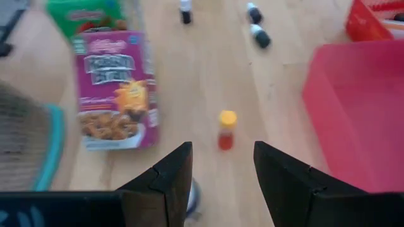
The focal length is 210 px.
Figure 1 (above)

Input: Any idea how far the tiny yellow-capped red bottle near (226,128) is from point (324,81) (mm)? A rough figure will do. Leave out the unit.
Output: 114
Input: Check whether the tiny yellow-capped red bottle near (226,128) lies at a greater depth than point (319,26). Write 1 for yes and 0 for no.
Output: 0
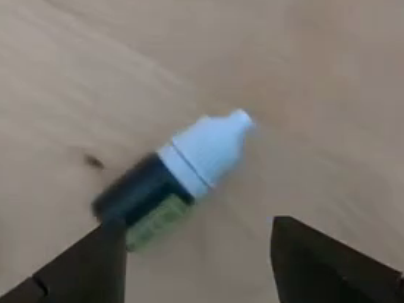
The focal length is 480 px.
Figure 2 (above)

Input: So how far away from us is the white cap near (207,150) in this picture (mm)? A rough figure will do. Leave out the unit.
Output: 129
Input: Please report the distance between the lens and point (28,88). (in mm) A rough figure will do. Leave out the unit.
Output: 137
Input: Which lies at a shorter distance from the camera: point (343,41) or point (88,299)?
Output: point (88,299)
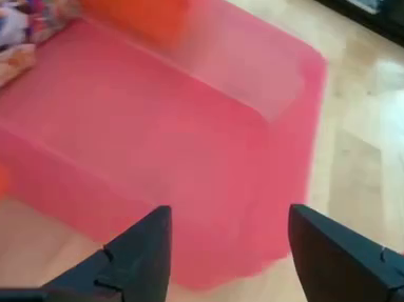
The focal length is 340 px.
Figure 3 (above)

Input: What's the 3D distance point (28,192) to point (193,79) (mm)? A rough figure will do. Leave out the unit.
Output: 171
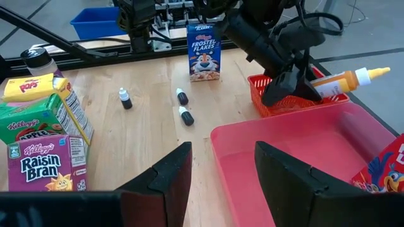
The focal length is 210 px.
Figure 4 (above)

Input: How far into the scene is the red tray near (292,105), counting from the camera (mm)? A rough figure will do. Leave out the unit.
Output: 407
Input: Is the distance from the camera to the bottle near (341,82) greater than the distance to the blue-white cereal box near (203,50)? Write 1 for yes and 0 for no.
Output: 0
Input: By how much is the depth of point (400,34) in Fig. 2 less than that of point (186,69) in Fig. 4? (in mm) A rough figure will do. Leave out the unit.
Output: 402
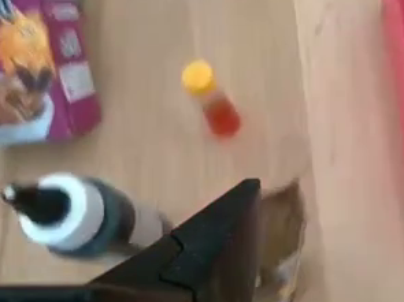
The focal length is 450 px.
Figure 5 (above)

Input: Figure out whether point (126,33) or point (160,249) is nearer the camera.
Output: point (160,249)
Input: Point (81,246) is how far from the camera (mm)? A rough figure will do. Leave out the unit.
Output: 191
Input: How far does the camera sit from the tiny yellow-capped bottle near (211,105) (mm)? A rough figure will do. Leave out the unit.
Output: 244
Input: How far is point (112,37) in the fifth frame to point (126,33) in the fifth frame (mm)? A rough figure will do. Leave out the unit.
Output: 10
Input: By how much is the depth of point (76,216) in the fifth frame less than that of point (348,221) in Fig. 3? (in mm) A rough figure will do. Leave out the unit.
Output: 67
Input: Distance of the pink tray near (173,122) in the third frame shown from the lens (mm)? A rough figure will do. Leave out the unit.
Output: 251
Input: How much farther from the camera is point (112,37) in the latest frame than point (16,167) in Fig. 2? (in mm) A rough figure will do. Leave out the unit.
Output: 189
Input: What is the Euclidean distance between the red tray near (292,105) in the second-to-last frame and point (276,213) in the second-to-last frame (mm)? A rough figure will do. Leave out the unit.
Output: 362
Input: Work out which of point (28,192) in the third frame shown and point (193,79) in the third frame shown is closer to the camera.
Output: point (28,192) in the third frame shown
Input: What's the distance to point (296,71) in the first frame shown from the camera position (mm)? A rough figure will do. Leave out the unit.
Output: 298
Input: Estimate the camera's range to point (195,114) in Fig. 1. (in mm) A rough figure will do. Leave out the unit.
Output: 271
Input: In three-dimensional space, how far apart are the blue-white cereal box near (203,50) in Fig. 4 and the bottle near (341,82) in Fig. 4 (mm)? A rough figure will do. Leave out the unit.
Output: 265
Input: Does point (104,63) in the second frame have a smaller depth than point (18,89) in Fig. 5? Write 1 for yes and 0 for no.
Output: 1
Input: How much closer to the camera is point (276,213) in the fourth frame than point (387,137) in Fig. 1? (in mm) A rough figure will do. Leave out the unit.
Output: 160
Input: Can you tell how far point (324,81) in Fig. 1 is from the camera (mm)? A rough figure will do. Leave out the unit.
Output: 211
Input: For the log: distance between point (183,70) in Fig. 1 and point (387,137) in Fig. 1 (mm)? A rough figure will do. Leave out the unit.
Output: 276
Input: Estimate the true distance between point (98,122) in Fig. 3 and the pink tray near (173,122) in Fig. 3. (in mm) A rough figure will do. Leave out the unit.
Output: 54
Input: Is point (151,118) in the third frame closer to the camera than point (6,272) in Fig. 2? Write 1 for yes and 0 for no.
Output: 0
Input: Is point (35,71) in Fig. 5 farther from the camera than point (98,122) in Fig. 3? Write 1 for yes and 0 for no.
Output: 1
